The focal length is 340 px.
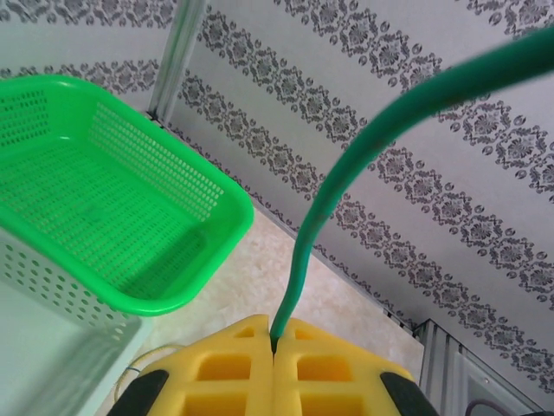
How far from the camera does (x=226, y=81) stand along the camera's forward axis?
26.67 inches

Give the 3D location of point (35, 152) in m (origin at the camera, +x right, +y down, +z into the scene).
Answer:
(-0.351, -0.086, 0.503)

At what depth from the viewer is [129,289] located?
42.9cm

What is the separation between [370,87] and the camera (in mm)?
556

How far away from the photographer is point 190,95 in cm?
73.0

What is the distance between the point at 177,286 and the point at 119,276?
84mm

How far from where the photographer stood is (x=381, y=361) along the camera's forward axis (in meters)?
0.068

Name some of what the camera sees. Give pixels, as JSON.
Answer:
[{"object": "thin dark green cable", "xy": [329, 199]}]

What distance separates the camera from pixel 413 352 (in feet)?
1.940

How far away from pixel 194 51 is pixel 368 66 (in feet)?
1.153

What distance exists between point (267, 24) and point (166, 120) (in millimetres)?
319

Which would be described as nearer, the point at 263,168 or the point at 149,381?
the point at 149,381

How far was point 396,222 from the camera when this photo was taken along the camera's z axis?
2.064 feet

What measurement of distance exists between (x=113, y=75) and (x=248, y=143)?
0.278m

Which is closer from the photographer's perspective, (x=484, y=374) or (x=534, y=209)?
(x=534, y=209)

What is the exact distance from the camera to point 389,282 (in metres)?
0.684

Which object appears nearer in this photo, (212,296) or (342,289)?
(212,296)

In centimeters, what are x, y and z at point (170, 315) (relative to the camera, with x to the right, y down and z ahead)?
(-12.9, 13.4, 43.5)
